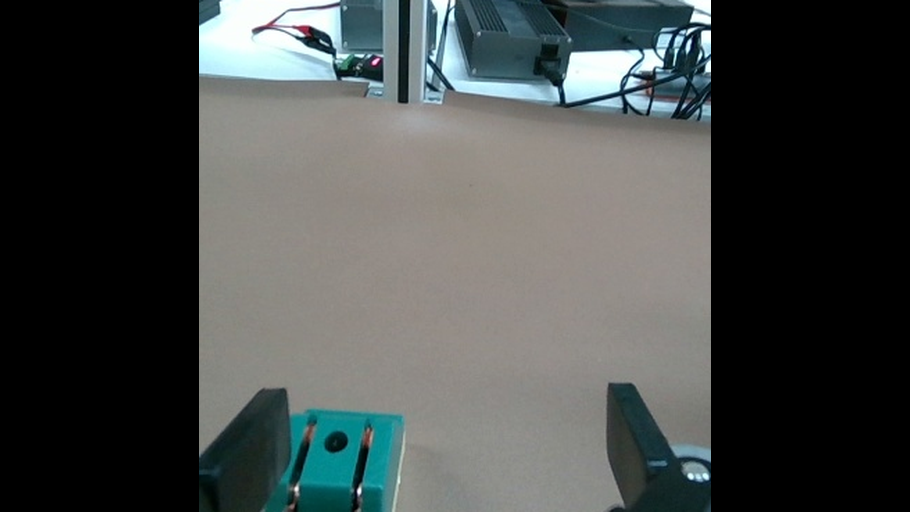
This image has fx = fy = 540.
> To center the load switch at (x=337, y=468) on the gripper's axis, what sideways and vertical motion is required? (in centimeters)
The end effector points straight at the load switch at (x=337, y=468) after shifting 4.2 centimetres to the left and 3.7 centimetres down.
